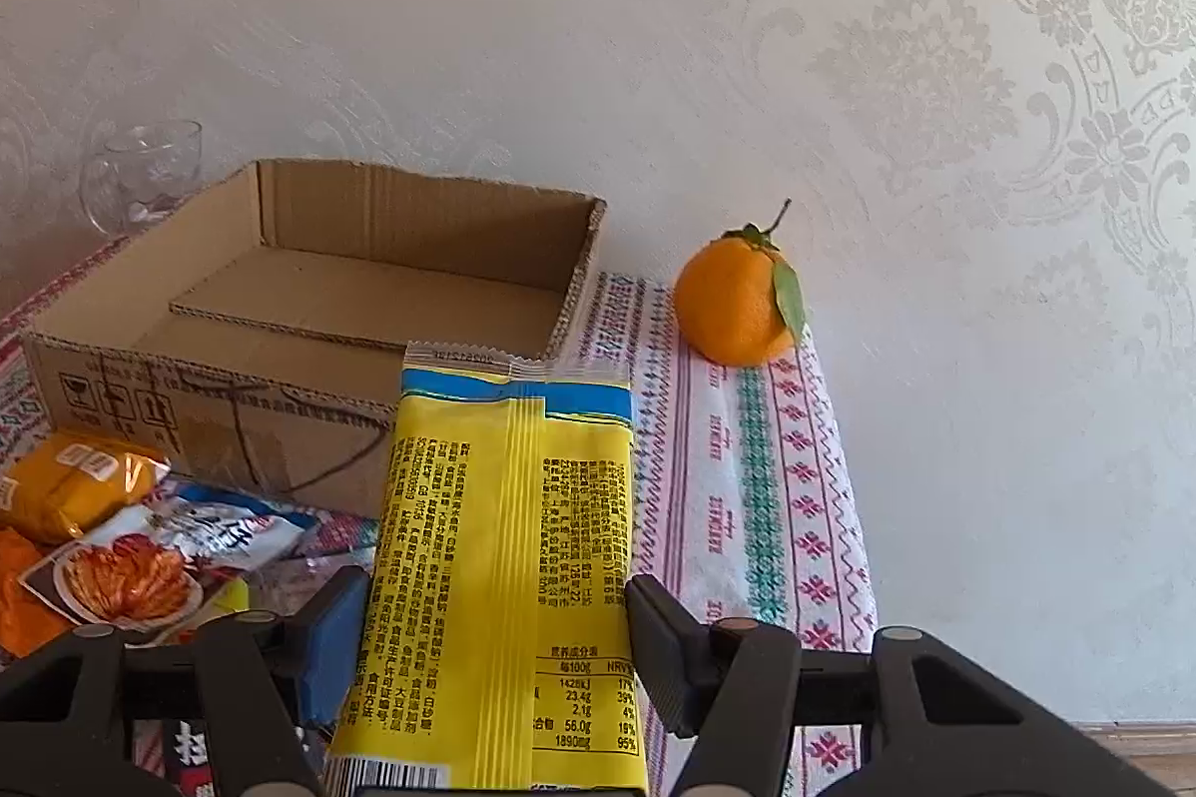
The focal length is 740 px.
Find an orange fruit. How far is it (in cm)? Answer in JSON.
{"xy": [737, 295], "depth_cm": 42.7}
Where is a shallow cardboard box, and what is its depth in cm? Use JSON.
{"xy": [244, 336], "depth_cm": 41.6}
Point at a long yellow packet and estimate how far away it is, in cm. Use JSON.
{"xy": [493, 660], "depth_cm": 12.2}
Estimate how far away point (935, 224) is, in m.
0.462
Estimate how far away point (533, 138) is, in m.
0.500
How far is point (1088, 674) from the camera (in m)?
0.662
